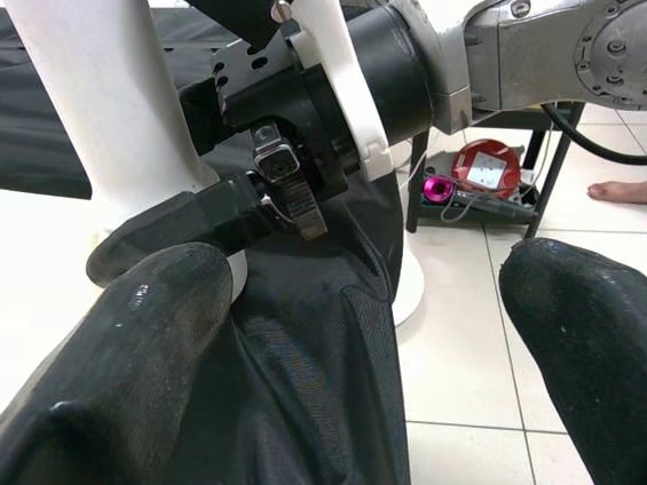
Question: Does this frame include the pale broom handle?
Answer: no

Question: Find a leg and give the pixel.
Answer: 104,78

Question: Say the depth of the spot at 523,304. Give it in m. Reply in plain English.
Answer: I'd say 0.090m.

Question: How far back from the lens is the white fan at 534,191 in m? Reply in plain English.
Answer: I can't find the white fan in this picture.

